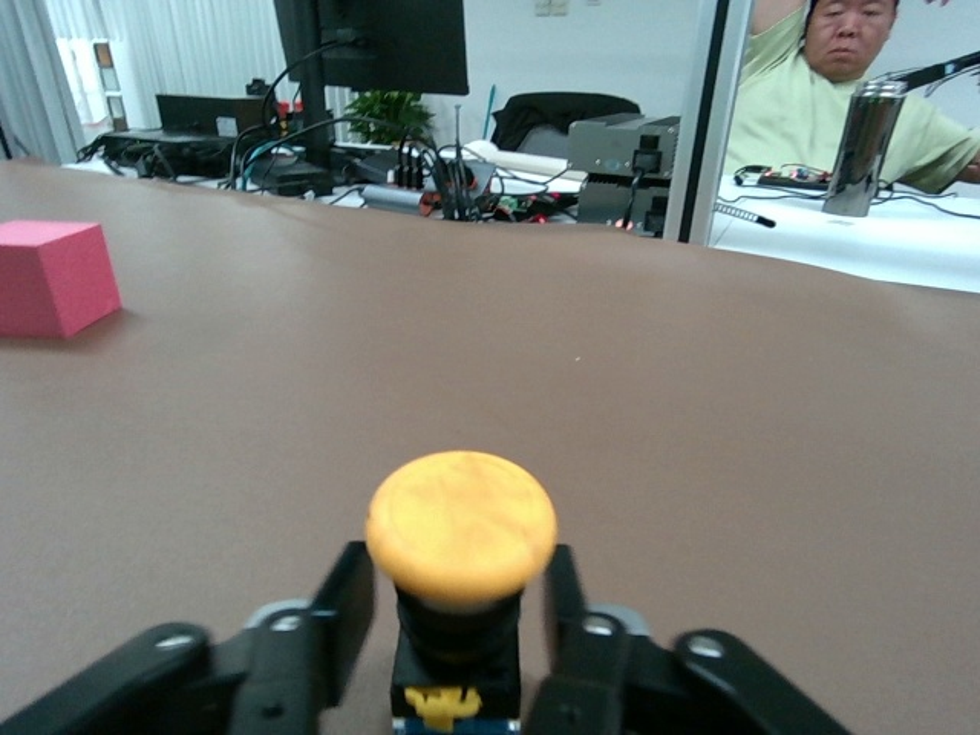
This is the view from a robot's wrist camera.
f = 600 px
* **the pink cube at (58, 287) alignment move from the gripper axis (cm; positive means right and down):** -25.3, -9.8
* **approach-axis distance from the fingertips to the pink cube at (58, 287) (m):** 0.199
